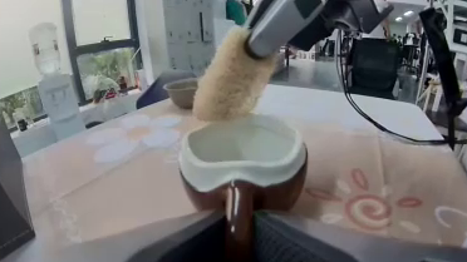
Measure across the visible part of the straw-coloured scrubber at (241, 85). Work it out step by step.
Real size ≈ 5.5 cm
Edges: (208, 65), (260, 96)
Size in the image = √((260 − 208)² + (96 − 65)²) = 61 px
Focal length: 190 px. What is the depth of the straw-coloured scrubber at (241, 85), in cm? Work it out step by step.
Depth = focal length × real size ÷ size in the image = 190 × 5.5 ÷ 61 = 17.1 cm
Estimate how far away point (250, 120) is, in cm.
16.6
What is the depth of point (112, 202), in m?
0.16
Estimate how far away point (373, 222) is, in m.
0.13
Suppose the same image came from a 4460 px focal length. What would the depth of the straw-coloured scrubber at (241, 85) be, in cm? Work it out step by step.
Depth = focal length × real size ÷ size in the image = 4460 × 5.5 ÷ 61 = 402.1 cm
